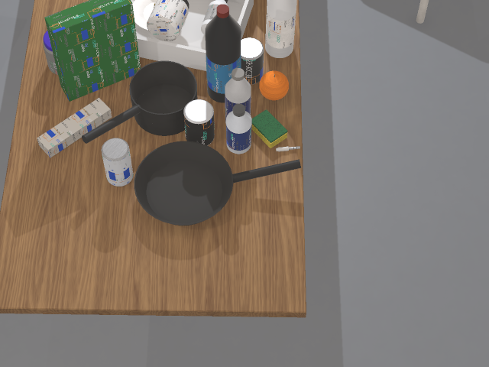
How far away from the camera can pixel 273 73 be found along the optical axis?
256.5 cm

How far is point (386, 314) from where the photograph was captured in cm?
303.8

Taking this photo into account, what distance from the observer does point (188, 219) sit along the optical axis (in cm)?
240.7

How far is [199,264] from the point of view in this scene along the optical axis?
2.348 meters

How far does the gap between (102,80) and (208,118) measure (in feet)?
1.117

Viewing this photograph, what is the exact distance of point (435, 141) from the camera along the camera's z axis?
3378 millimetres

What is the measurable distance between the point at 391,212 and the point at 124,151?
1160mm

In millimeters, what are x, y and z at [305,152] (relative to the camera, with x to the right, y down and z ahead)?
(203, -104, 3350)

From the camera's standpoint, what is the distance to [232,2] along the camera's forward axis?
277.9cm

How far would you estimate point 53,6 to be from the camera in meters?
2.770

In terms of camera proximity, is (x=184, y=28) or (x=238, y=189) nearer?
(x=238, y=189)

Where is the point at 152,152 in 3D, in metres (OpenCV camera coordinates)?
(-0.226, -0.076, 2.461)

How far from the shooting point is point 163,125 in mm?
2502

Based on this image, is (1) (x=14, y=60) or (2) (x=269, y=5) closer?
(2) (x=269, y=5)

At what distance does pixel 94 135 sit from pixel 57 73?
1.043ft

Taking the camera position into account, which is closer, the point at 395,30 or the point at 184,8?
the point at 184,8

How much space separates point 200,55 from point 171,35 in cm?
9.5
